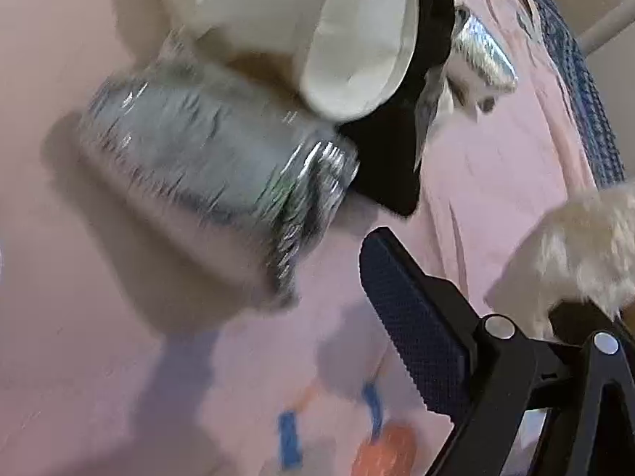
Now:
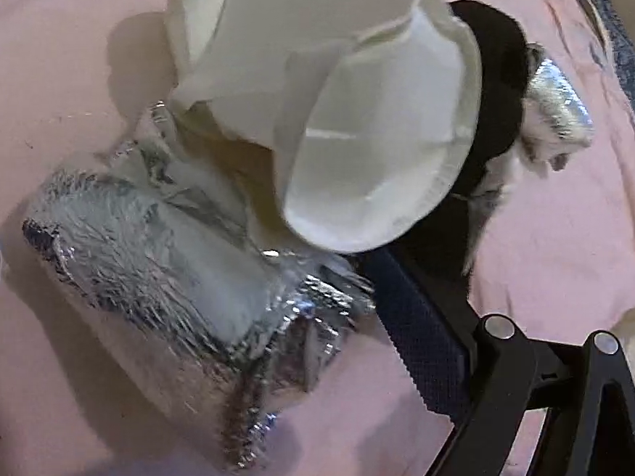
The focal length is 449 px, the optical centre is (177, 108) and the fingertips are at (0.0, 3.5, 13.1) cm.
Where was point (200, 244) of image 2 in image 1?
[235, 120]
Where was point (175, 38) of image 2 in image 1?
out of view
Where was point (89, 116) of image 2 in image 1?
[108, 52]
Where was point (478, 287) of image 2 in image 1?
[426, 199]
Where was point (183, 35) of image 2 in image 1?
out of view
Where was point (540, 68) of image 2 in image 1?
[466, 24]
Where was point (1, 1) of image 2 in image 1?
out of view
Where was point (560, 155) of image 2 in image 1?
[488, 99]
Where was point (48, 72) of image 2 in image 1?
[68, 16]
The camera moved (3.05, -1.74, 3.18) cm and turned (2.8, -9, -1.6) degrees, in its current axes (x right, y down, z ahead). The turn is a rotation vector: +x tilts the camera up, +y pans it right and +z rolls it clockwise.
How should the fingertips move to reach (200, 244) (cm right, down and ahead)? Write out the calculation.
Match in image 1: (235, 120)
Lens distortion: small
Corrected for the turn = (235, 120) rotated by (-2.8, 9, 1.6) degrees = (308, 146)
Shift in x = 308 - 200 = 108 px
Pixels from centre = 308 - 177 = 131 px
Depth = (focal length * move right - pixels from centre * move ahead) / shift = (449 * 3.05 - 131 * 3.18) / 108 = (1369.45 - 416.58) / 108 = 952.87 / 108 = 8.8 cm
Right of the camera = (x - centre x) * depth / focal length = (200 - 177) * 8.8 / 449 = 0.5 cm
Down from the camera = (y - centre y) * depth / focal length = (244 - 108) * 8.8 / 449 = 2.7 cm
From the fingertips = (right, down, depth) - fingertips = (0.5, 2.7, 8.8) - (0.0, 3.5, 13.1) = (0.5, -0.8, -4.3) cm
Between the fingers? no
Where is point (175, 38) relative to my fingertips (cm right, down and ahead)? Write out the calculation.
Match in image 1: out of view, so can't triangulate
Depth by eye ~ 14.9 cm
Right of the camera = (x - centre x) * depth / focal length = (175 - 177) * 14.9 / 449 = -0.1 cm
Down from the camera = (y - centre y) * depth / focal length = (38 - 108) * 14.9 / 449 = -2.3 cm
From the fingertips = (right, down, depth) - fingertips = (-0.1, -2.3, 14.9) - (0.0, 3.5, 13.1) = (-0.1, -5.8, 1.8) cm
Between the fingers? no
